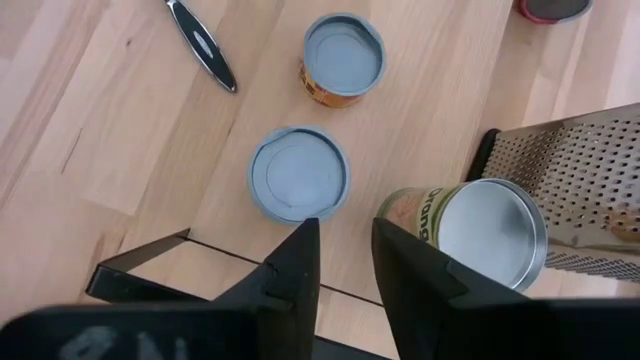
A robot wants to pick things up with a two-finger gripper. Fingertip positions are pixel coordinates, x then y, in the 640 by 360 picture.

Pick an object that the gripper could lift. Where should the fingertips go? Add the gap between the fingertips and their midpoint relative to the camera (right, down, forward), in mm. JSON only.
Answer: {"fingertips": [[252, 137], [338, 220]], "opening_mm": 87, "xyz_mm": [-16, 0, 235]}

